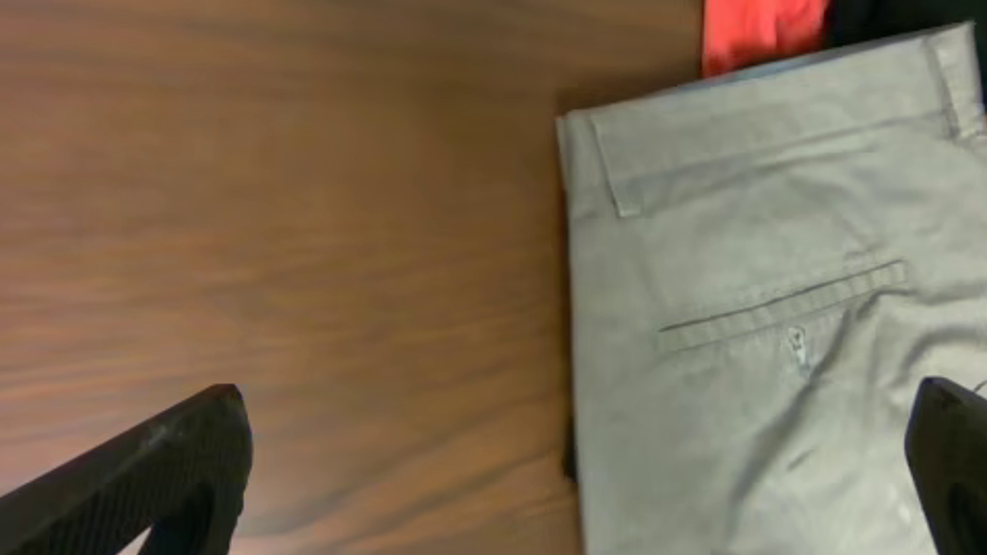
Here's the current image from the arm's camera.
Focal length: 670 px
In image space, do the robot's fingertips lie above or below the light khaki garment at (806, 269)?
below
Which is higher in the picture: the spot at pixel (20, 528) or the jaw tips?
the jaw tips
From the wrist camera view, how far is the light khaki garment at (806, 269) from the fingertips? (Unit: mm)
245
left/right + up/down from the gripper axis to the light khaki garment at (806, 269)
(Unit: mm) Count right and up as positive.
(108, -92)
